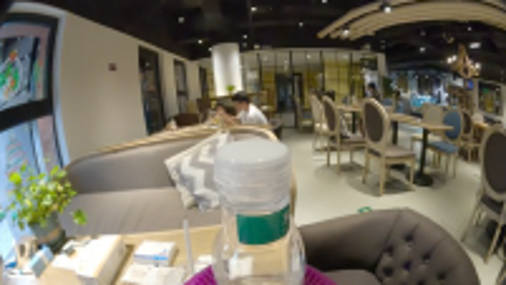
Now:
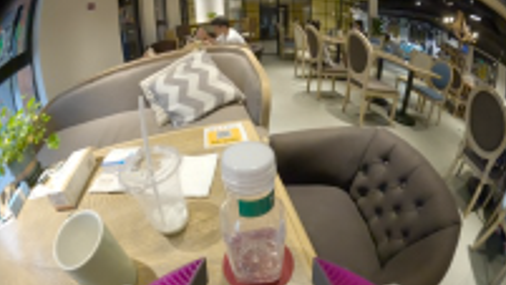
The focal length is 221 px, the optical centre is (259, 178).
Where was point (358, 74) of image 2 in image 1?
[376, 143]
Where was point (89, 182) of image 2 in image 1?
[121, 269]
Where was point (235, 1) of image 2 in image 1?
[252, 72]
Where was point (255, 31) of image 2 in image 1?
[273, 104]
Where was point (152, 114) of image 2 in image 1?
[177, 195]
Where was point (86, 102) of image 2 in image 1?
[110, 172]
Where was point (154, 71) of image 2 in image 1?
[179, 151]
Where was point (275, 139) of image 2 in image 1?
[304, 231]
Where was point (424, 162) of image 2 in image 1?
[445, 236]
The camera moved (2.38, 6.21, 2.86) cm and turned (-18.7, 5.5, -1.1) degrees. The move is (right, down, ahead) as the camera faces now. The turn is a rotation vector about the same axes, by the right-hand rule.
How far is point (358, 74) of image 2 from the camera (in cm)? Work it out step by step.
Same point in image 1: (376, 143)
Lens distortion: too large to triangulate
Depth by eye ≈ 185.9 cm
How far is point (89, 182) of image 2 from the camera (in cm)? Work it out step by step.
Same point in image 1: (121, 269)
Lens distortion: too large to triangulate
Depth by eye ≈ 39.0 cm
